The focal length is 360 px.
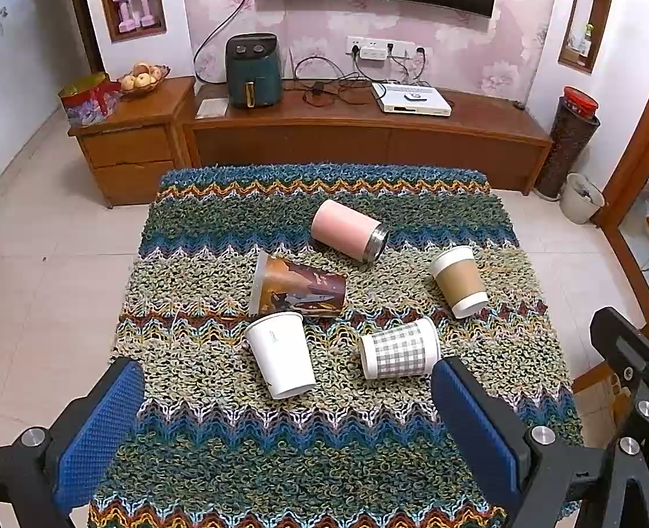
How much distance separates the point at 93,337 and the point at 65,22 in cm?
262.3

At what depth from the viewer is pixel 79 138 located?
3.781 feet

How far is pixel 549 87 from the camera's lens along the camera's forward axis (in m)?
1.495

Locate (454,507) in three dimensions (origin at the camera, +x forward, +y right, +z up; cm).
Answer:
(32.9, 16.1, -28.3)

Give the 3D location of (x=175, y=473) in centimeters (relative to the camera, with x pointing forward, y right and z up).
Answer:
(33.5, -16.5, -24.5)

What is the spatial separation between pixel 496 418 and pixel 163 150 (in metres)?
1.471

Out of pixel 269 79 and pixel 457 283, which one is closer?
pixel 457 283

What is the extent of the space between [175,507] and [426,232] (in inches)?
21.36

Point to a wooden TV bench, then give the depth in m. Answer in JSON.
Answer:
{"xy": [370, 133], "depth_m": 1.403}

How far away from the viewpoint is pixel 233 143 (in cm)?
141.4

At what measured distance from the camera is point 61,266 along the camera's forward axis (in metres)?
1.259

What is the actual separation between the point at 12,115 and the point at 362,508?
2732 millimetres

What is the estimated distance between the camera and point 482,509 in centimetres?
32.4

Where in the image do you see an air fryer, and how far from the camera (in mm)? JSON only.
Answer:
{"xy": [254, 71], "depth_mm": 1232}

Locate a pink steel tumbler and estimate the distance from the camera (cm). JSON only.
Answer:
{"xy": [348, 230], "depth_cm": 50.2}

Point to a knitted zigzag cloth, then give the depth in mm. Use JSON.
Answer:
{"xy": [312, 481], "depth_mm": 347}

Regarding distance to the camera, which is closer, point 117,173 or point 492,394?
point 492,394

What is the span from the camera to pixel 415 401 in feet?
1.349

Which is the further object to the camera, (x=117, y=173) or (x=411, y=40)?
(x=411, y=40)

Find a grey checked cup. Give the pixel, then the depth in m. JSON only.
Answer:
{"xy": [400, 349], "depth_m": 0.387}

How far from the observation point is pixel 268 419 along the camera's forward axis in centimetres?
38.8

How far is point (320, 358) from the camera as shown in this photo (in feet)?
1.443

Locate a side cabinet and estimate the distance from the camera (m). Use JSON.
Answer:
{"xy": [132, 145], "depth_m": 1.235}
